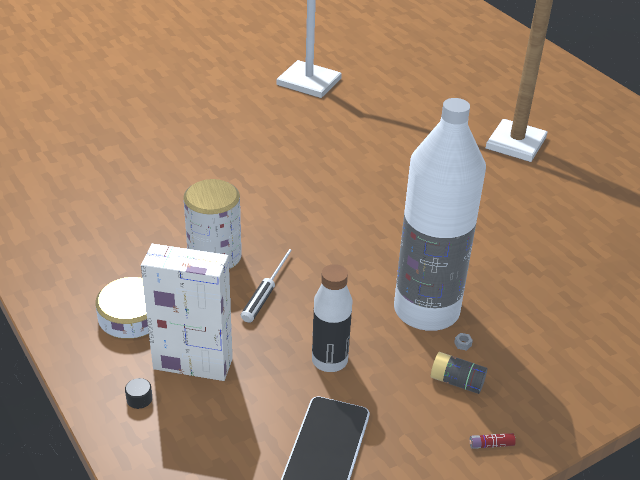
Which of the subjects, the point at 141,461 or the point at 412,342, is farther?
the point at 412,342

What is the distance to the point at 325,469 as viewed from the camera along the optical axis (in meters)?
1.031

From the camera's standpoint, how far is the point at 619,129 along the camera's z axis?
159.5 centimetres

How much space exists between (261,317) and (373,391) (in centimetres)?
18.6

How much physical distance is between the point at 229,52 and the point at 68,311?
71.3cm

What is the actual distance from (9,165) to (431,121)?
68.9 cm

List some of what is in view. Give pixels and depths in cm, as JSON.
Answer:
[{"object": "bottle", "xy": [439, 222], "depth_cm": 109.9}]

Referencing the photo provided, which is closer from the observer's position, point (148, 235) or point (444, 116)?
point (444, 116)

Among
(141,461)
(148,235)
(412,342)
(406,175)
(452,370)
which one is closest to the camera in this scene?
(141,461)

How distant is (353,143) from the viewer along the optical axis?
153.6cm

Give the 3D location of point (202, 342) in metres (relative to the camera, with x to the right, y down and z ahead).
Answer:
(-0.137, 0.120, 1.098)

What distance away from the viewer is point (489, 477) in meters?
1.040

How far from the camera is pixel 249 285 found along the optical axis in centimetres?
126.7

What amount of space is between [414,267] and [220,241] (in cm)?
26.5

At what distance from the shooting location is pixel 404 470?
41.09 inches

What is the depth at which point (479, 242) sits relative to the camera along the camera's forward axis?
53.24 inches

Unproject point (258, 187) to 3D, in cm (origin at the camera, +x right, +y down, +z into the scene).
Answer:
(-9.4, -8.0, 143.6)

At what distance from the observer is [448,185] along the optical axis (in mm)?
1064
